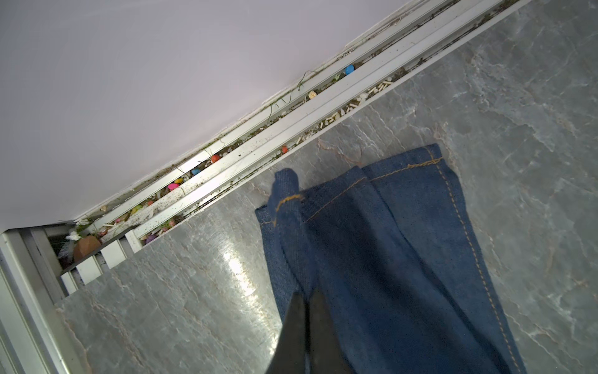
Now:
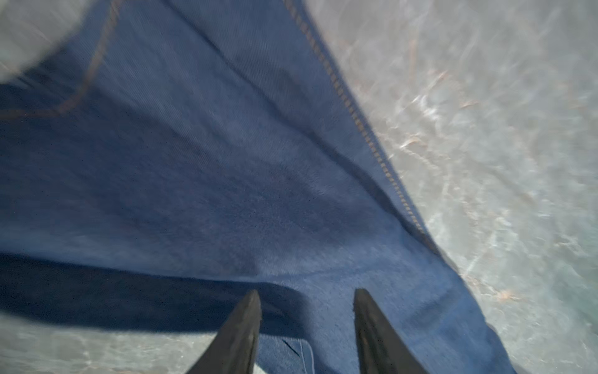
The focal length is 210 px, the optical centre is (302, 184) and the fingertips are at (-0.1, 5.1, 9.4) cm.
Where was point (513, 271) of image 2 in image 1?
out of view
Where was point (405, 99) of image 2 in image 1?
[538, 292]
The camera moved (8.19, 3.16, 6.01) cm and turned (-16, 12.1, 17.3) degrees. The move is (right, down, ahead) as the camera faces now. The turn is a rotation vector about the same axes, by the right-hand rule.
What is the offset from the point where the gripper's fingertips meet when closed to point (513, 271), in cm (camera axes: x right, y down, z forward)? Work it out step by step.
Same point in image 1: out of view, so can't triangulate
Depth ≈ 21.3 cm
Right of the camera ≈ 21.5 cm
Down from the camera ≈ 8.2 cm
From the fingertips = (right, down, depth) − fingertips = (21.5, 8.2, 21.3) − (-0.1, 5.1, 9.4) = (21.6, 3.1, 11.9) cm
Between the fingers? no
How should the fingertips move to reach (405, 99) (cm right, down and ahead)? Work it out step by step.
Same point in image 1: (538, 292)
Lens distortion: small, but non-square pixels can throw off triangulation
Depth ≈ 15.3 cm
Right of the camera ≈ 7.5 cm
Down from the camera ≈ -5.8 cm
From the fingertips = (right, down, depth) − fingertips = (7.5, -5.8, 15.3) − (-0.1, 5.1, 9.4) = (7.6, -10.9, 5.9) cm
Between the fingers? no
